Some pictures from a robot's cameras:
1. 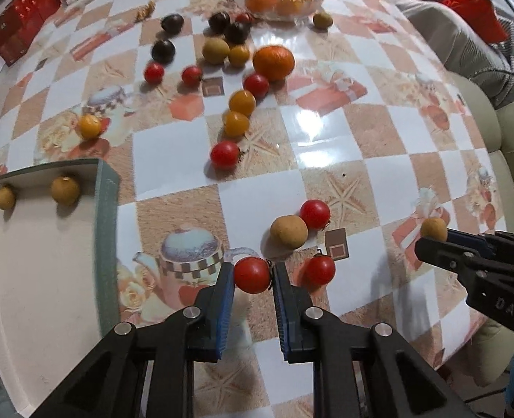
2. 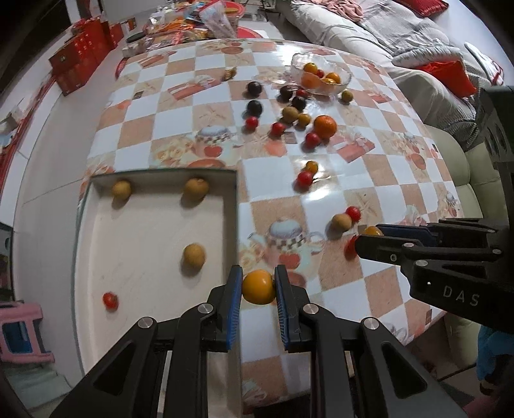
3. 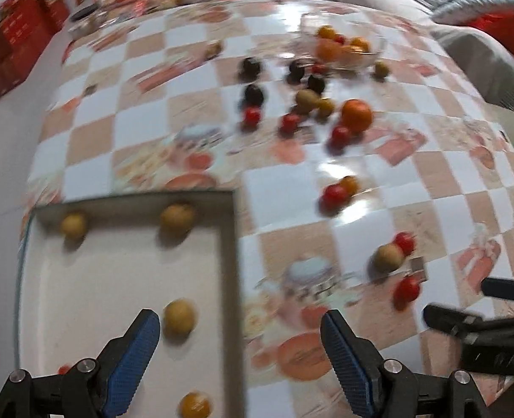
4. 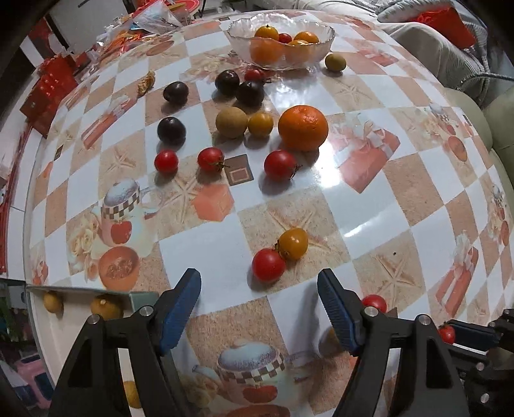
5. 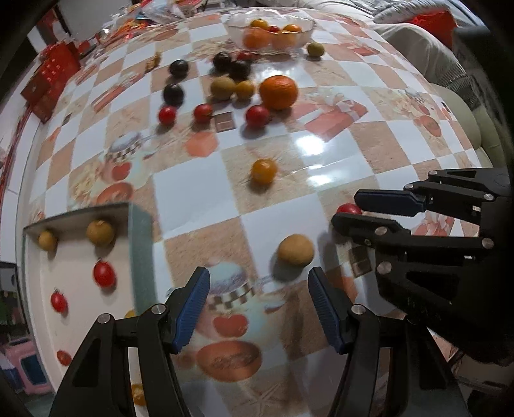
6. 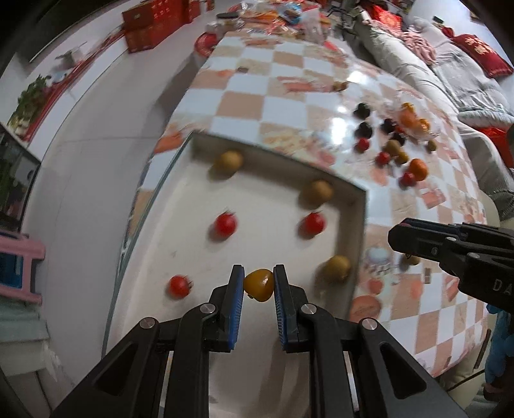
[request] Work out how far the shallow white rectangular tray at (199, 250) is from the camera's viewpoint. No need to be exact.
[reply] 19 centimetres
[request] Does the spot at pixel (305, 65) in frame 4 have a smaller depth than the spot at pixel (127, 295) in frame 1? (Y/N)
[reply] N
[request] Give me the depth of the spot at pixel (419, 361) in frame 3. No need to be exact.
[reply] 18 centimetres
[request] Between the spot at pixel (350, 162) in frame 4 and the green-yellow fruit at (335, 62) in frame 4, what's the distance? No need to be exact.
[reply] 14 centimetres
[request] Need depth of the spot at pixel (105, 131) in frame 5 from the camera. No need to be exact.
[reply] 18 centimetres
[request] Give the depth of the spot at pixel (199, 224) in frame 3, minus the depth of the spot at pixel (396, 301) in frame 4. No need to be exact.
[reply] 10 centimetres
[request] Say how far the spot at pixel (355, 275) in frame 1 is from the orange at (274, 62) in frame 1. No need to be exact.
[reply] 19 centimetres
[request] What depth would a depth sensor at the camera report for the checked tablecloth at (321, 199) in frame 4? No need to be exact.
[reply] 15 centimetres
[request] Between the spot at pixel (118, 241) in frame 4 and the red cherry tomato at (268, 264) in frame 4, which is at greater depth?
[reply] The spot at pixel (118, 241) in frame 4
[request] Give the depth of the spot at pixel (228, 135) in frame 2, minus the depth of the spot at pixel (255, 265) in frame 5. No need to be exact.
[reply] 13 centimetres
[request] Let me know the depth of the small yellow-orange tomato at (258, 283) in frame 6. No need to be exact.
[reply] 11 centimetres
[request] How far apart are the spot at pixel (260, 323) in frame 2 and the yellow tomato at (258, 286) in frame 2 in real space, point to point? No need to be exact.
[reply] 12 centimetres
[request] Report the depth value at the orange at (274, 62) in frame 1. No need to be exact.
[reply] 17 centimetres
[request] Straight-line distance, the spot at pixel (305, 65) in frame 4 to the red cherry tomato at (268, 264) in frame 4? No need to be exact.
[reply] 21 centimetres
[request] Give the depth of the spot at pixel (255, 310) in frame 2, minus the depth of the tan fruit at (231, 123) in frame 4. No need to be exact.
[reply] 7 centimetres
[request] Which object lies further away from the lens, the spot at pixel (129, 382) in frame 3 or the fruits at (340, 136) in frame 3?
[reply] The fruits at (340, 136) in frame 3
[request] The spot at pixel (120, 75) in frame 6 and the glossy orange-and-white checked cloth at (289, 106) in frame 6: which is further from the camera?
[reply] The spot at pixel (120, 75) in frame 6
